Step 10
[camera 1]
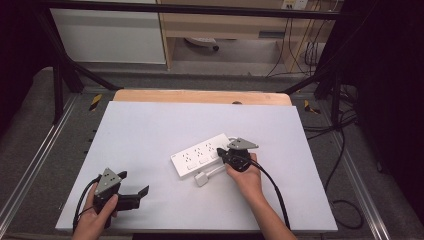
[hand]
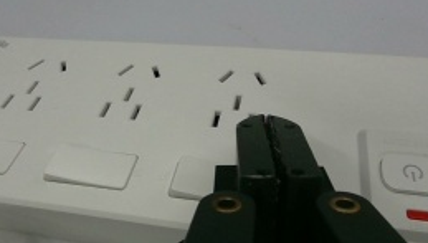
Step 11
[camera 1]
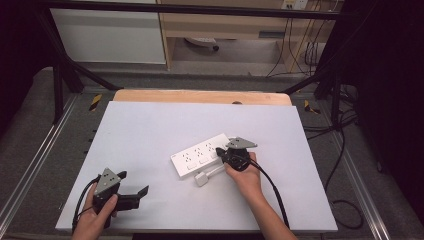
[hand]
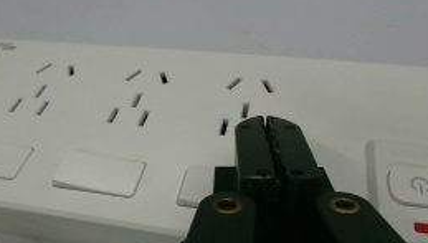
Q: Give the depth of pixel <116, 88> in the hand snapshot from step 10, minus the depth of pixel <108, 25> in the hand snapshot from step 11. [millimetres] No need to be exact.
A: -81 mm
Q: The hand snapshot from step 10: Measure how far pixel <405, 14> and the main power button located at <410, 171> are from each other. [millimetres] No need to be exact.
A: 134 mm
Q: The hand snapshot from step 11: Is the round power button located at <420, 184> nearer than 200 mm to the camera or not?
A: yep
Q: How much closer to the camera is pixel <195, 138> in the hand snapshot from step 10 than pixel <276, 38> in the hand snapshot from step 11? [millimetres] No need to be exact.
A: 77 mm
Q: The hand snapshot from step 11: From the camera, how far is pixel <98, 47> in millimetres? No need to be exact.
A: 171 mm
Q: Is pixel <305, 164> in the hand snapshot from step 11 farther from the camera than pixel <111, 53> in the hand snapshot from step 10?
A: nope
